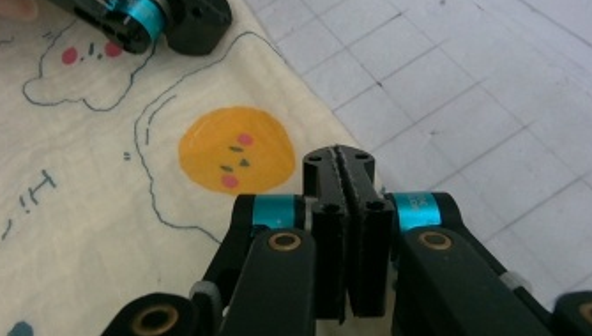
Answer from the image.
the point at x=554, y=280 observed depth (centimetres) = 9.5
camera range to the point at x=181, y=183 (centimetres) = 12.8
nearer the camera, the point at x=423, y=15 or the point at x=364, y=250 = point at x=364, y=250
